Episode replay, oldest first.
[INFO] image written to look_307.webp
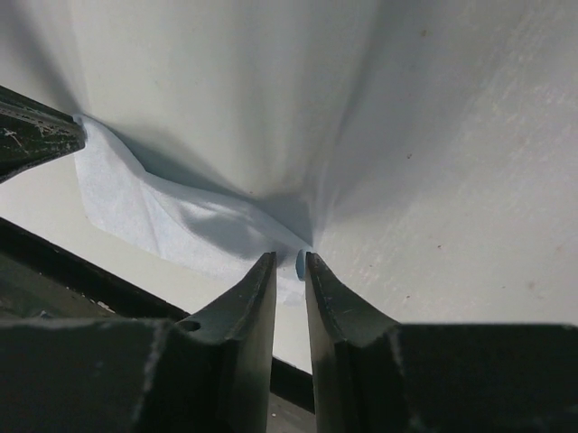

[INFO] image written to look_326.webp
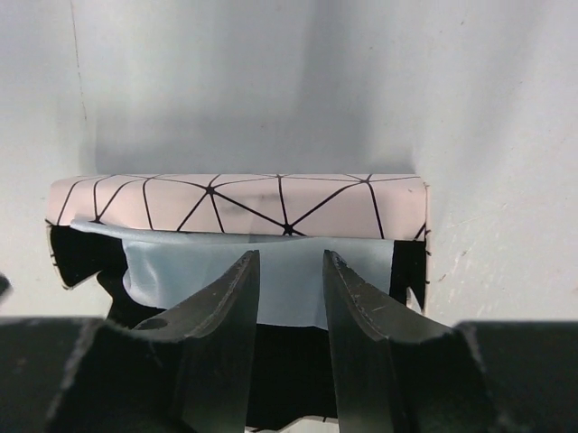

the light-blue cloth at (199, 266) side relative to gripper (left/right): left
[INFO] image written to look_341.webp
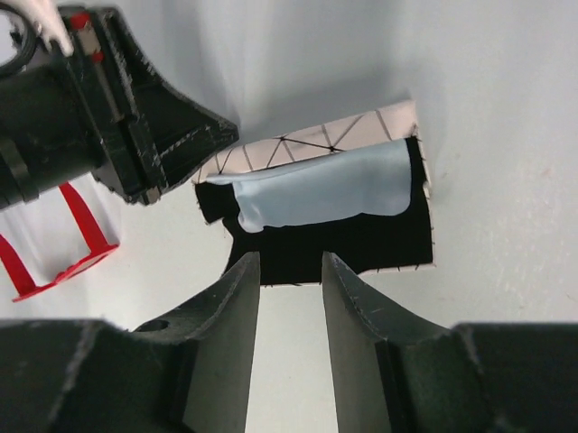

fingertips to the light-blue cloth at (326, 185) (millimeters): 104
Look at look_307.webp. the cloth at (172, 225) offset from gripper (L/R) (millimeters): 62 left
